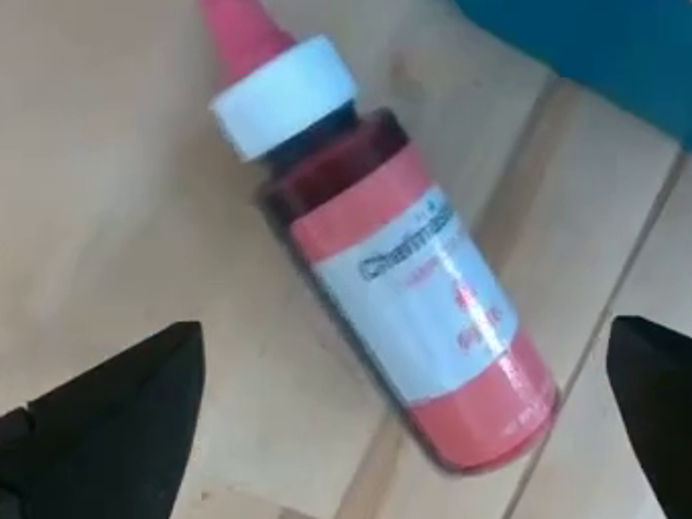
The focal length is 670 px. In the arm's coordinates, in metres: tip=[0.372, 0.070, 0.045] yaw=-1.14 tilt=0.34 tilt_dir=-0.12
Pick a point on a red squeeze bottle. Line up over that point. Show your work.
Red squeeze bottle: pixel (385, 263)
Going straight down, the gripper lands at: (396, 330)
Gap right in the picture ≈ -0.003 m
Gap up in the picture ≈ 0.013 m
Picture right, in the arm's axes = (cos(yaw), sin(yaw)) = (cos(-1.14), sin(-1.14)) = (0.418, -0.909)
Picture up, in the arm's axes = (-sin(yaw), cos(yaw)) = (0.909, 0.418)
Move = gap right × picture right + gap up × picture up = -0.003 × (0.418, -0.909) + 0.013 × (0.909, 0.418) = (0.011, 0.008) m
Goal = tip + move = (0.372, 0.070) + (0.011, 0.008) = (0.383, 0.078) m
Length of the move = √(0.011² + 0.008²) = 0.014 m
Lined up to begin with (within 0.02 m)? 0.014 < 0.02, so yes
